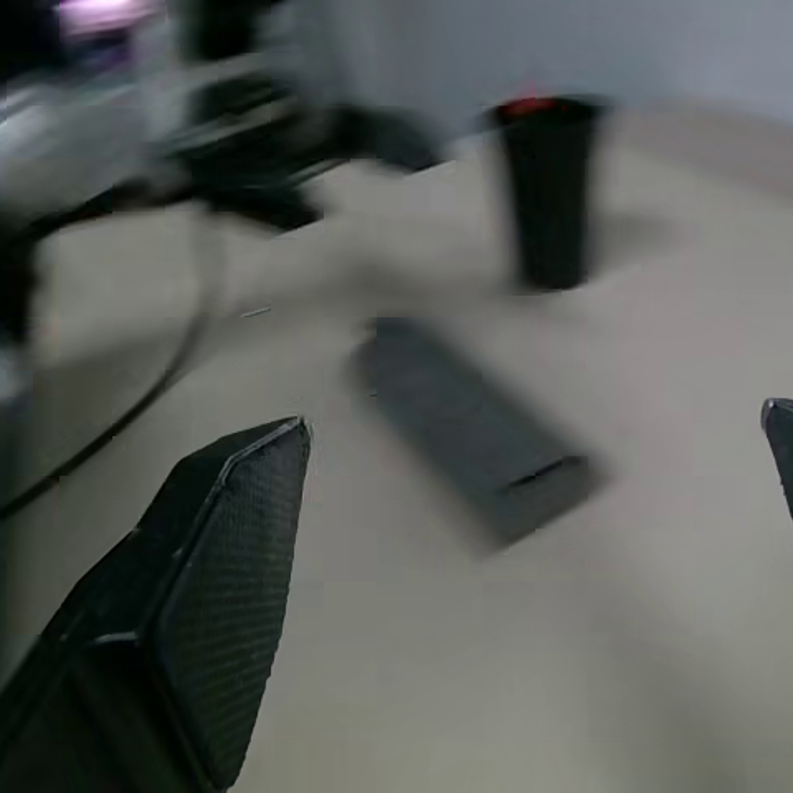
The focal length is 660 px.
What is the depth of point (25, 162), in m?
0.317
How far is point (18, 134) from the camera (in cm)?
31.3
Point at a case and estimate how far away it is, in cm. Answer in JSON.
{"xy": [474, 425], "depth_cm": 32.0}
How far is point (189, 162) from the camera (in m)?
0.318
